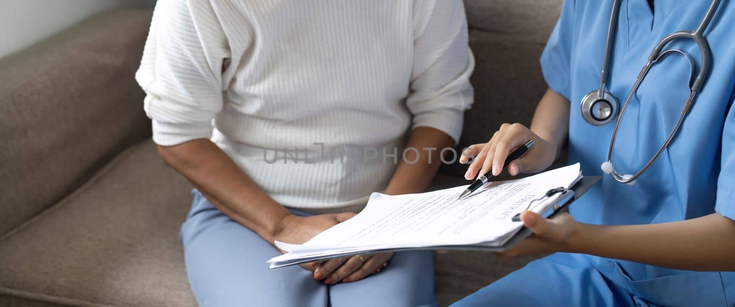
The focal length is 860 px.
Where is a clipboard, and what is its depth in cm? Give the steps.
Position in the image: (510, 242)
Opposite edges: (290, 264), (601, 178)
Apparent size = √((601 − 290)² + (264 − 178)²) = 323 px
True size ≈ 30.2 cm
Distance = focal length × true size / apparent size = 860 × 30.2 / 323 = 80.4 cm
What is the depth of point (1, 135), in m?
1.161
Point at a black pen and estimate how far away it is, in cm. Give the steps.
Position in the image: (505, 165)
Opposite edges: (459, 198), (533, 141)
Apparent size = √((533 − 459)² + (198 − 141)²) = 93 px
True size ≈ 9.8 cm
Distance = focal length × true size / apparent size = 860 × 9.8 / 93 = 90.6 cm
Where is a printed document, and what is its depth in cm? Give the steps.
Position in the image: (433, 218)
Opposite edges: (268, 262), (579, 178)
Apparent size = √((579 − 268)² + (262 − 178)²) = 322 px
True size ≈ 31.2 cm
Distance = focal length × true size / apparent size = 860 × 31.2 / 322 = 83.3 cm
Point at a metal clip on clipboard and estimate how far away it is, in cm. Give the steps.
Position in the image: (556, 203)
Opposite edges: (512, 220), (573, 191)
Apparent size = √((573 − 512)² + (220 − 191)²) = 68 px
True size ≈ 6.3 cm
Distance = focal length × true size / apparent size = 860 × 6.3 / 68 = 79.7 cm
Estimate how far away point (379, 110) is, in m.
1.134
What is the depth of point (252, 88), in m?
1.079
